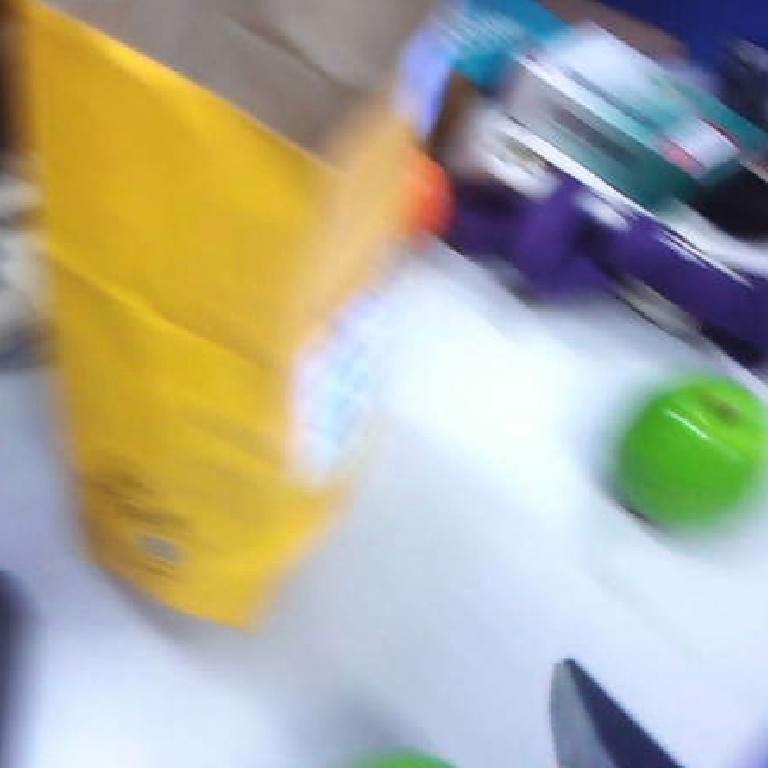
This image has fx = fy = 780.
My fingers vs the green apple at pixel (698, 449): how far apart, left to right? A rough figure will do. 182 millimetres right
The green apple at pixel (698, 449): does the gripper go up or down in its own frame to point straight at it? Down
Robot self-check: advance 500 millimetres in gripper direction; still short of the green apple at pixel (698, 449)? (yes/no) No
